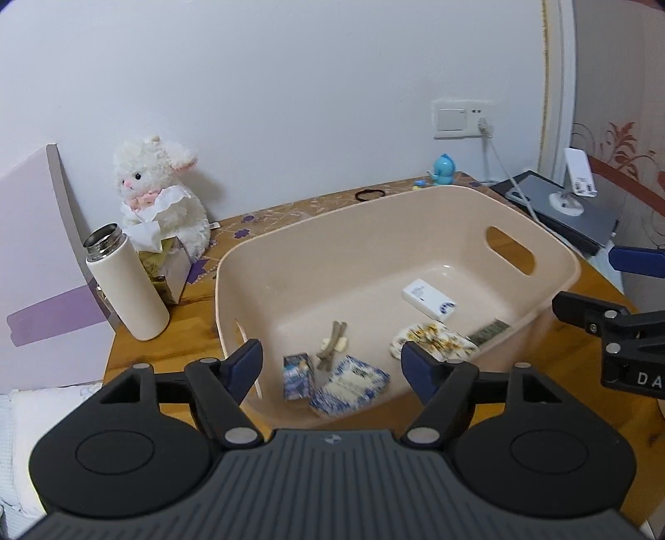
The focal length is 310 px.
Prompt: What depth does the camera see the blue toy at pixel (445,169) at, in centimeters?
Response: 58.5 centimetres.

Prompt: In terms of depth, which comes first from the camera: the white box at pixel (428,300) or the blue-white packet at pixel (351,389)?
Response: The blue-white packet.

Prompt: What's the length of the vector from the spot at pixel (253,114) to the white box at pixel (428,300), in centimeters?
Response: 44.3 centimetres.

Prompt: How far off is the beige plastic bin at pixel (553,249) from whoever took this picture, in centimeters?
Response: 24.5 centimetres.

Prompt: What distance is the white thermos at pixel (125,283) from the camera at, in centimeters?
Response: 31.0 centimetres.

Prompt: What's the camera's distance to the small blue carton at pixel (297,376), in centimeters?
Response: 27.6 centimetres.

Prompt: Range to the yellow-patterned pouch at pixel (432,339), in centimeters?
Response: 29.1 centimetres.

